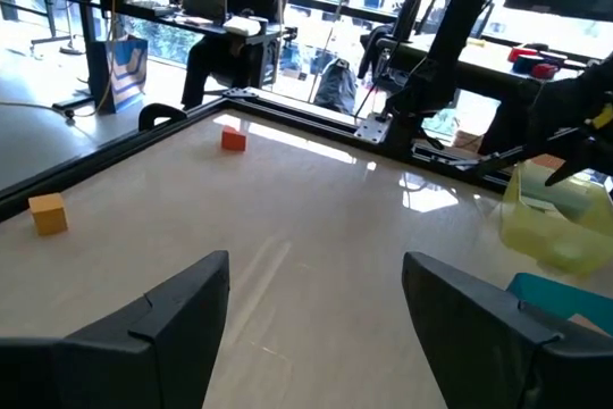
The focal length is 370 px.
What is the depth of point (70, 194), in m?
0.463
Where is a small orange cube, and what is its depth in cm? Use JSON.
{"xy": [233, 138], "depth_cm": 62.1}
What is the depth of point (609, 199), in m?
0.558
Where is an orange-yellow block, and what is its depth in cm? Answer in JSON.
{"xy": [47, 205], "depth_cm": 38.5}
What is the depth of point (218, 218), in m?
0.471
